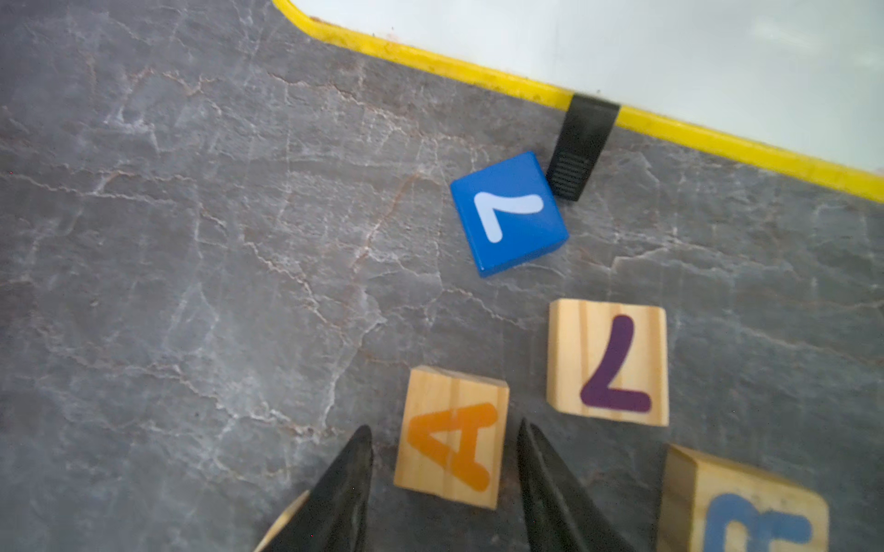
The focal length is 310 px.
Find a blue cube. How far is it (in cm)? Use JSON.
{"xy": [508, 213], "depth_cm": 9.6}
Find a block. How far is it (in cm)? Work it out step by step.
Pixel: (451, 437)
Edge pixels: (401, 428), (503, 444)
Apparent size = √((503 - 401)² + (444 - 428)²) = 103 px
True size ≈ 2.9 cm
Distance from the camera = focal length × true size / apparent size = 310 × 2.9 / 103 = 8.7 cm
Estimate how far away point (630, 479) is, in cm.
9.1
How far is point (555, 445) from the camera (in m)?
0.095
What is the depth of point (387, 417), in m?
0.102
